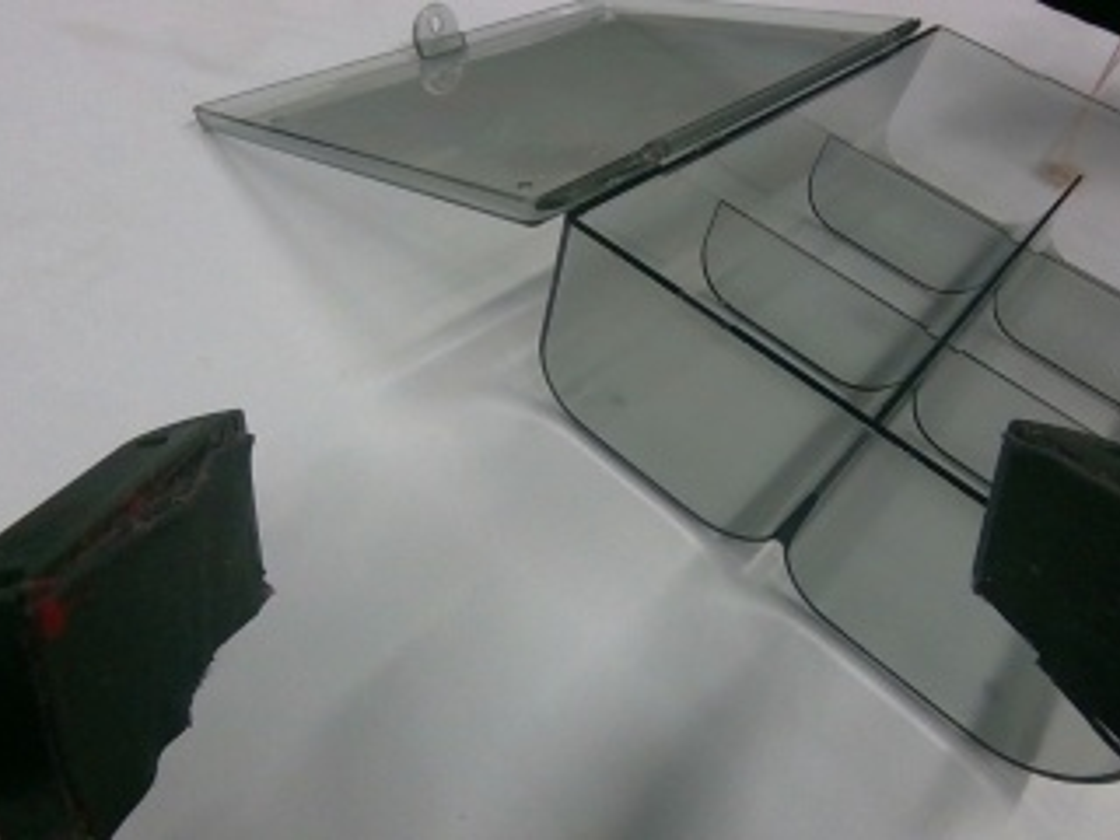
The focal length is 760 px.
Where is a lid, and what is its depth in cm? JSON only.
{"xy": [516, 113], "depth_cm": 23.9}
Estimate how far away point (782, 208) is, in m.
0.216
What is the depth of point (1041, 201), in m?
0.236
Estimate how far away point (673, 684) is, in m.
0.126
